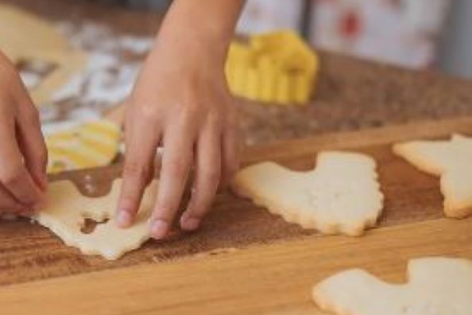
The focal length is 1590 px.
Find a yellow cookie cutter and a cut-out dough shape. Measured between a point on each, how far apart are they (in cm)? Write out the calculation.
Yellow cookie cutter: pixel (272, 68), depth ≈ 111.6 cm
Cut-out dough shape: pixel (319, 192), depth ≈ 89.7 cm
Difference in the image plane ≈ 6.7 cm
Depth difference = 111.6 - 89.7 = 21.9 cm
Straight-line distance = √(difference in the image plane² + depth difference²) = √(6.7² + 21.9²) = 22.9 cm
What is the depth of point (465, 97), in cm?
113.8
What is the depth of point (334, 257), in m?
0.846
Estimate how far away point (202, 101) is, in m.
0.857
